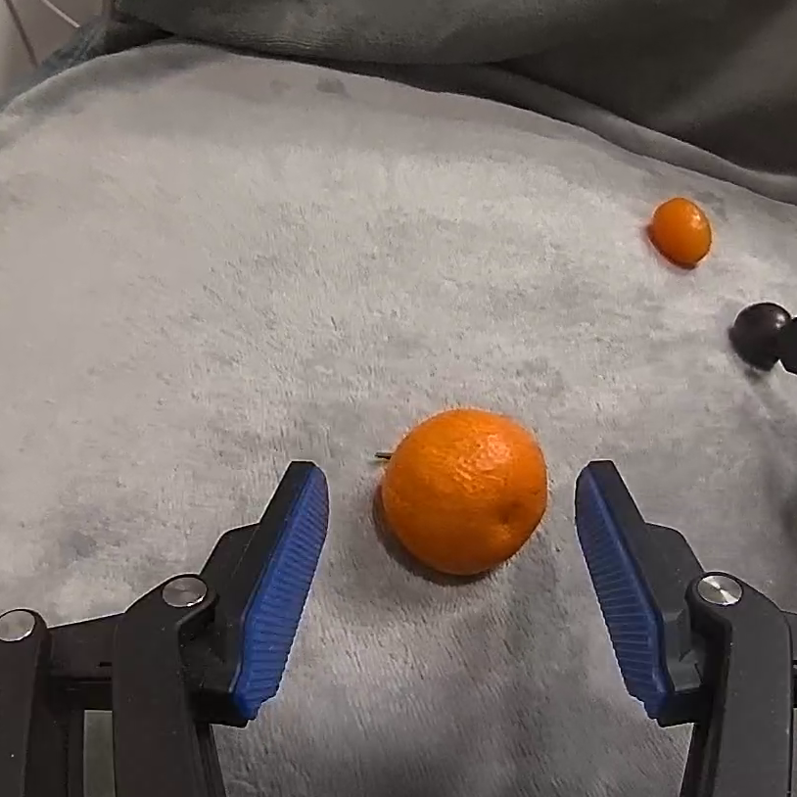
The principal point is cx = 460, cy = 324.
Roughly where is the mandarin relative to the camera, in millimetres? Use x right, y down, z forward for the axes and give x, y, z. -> 3, 35, 119
